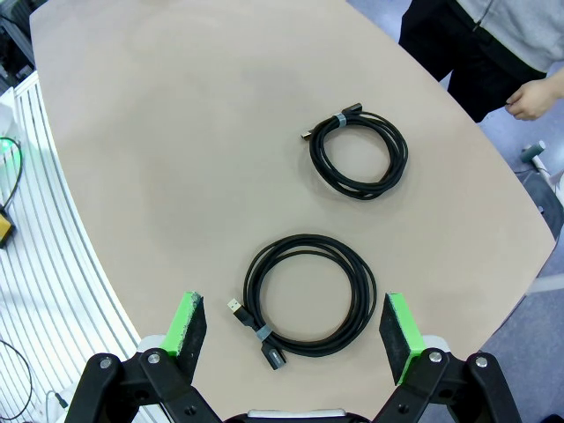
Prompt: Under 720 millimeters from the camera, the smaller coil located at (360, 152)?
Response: Yep.

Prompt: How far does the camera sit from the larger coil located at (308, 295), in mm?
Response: I'd say 379 millimeters.

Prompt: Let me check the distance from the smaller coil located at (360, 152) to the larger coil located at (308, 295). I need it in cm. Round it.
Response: The distance is about 21 centimeters.

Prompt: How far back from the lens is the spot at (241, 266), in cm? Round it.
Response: 39 centimeters, roughly.

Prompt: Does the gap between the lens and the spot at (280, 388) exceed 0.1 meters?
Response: Yep.

